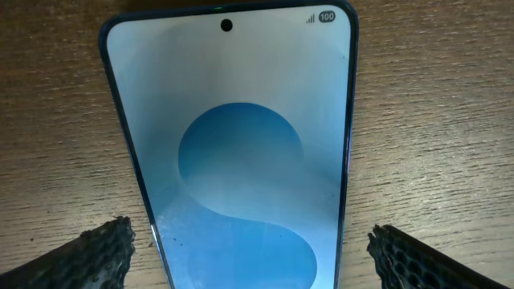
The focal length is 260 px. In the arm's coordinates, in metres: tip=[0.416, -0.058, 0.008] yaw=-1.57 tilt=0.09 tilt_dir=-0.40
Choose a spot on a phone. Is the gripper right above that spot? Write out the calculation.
Phone: at (230, 75)
Spot straight below the gripper: (254, 224)
Error right in the picture ≈ -0.008 m
Error up in the picture ≈ 0.057 m
Picture right, in the arm's axes = (cos(yaw), sin(yaw)) = (cos(-1.57), sin(-1.57)) = (0.001, -1.000)
Picture up, in the arm's axes = (-sin(yaw), cos(yaw)) = (1.000, 0.001)
Move = error right · picture right + error up · picture up = -0.008 · (0.001, -1.000) + 0.057 · (1.000, 0.001) = (0.057, 0.008) m
Target = tip + move = (0.416, -0.058) + (0.057, 0.008) = (0.473, -0.050) m
Distance to move = √(0.057² + 0.008²) = 0.058 m
Lined up (within 0.02 m)? 0.058 ≥ 0.02, so no
